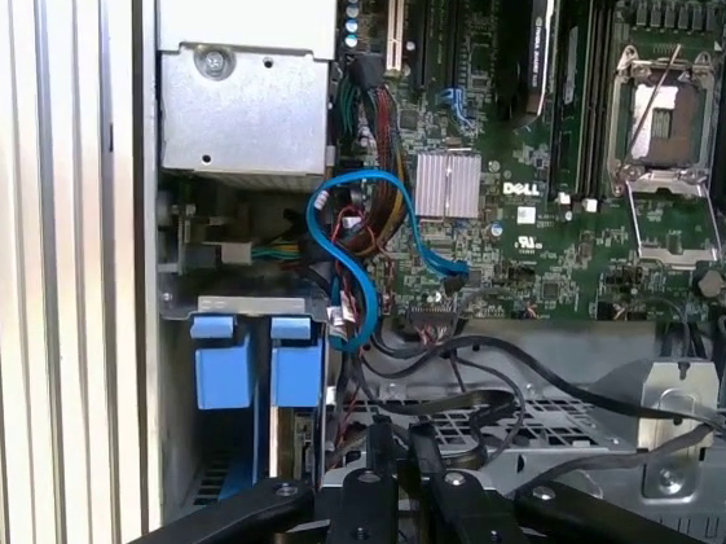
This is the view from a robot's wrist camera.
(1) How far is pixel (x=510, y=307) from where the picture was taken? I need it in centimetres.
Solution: about 37.0 cm
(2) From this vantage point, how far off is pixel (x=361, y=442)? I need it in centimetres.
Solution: about 29.7 cm
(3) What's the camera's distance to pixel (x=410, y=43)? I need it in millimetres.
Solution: about 331 mm
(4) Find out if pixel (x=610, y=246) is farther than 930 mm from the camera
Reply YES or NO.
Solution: NO
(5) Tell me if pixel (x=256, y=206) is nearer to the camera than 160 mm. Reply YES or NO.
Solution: NO
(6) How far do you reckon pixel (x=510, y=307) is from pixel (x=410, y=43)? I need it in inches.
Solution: about 7.5 in
